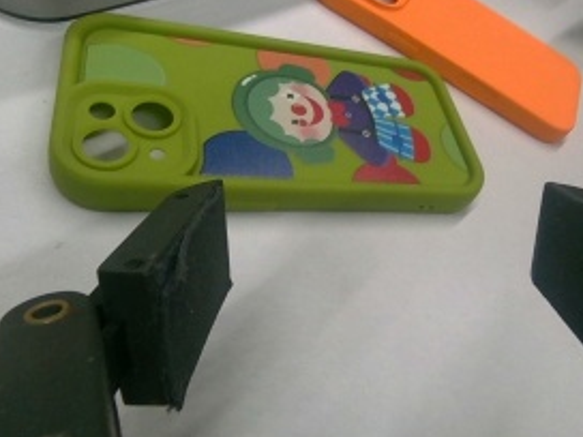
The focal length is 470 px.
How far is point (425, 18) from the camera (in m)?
0.240
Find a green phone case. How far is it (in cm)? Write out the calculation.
Pixel: (322, 125)
Opposite edges: (57, 111), (455, 113)
Size in pixels = sqrt((455 - 57)^2 + (113 - 111)^2) = 398 px
True size: about 15.0 cm
Depth = focal length * true size / size in pixels = 470 * 15.0 / 398 = 17.7 cm
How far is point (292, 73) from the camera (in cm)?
18.3
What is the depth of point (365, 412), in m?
0.132
